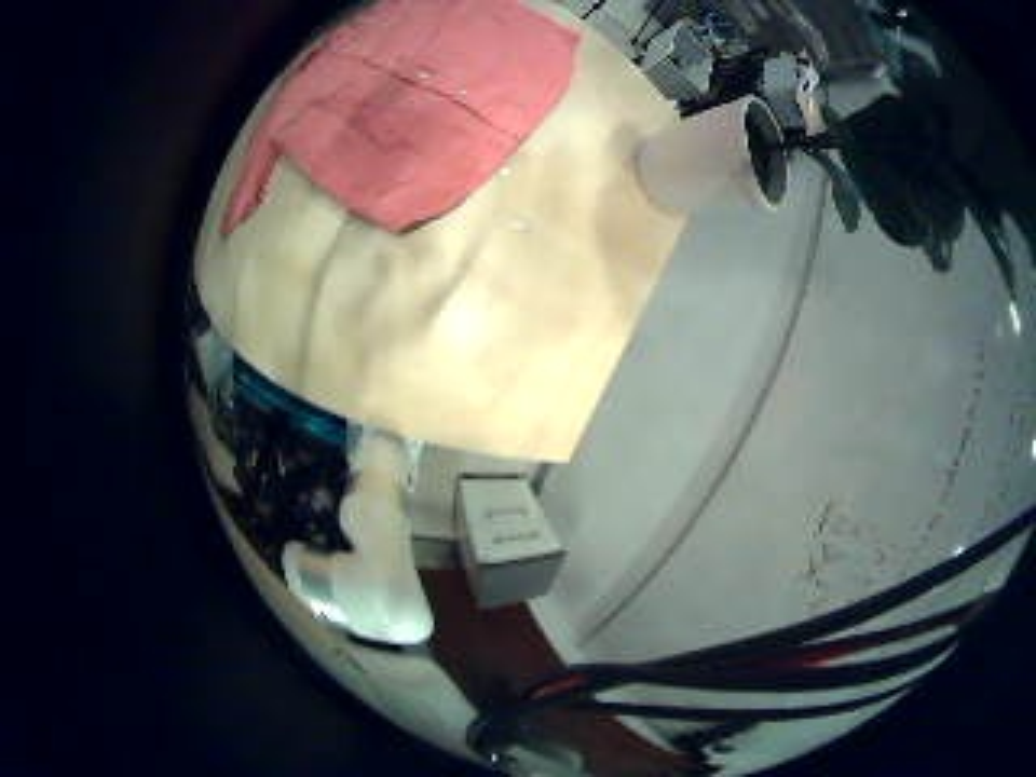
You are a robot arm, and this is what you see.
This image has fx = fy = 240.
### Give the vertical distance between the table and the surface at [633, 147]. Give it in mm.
0mm.

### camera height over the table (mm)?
358mm.

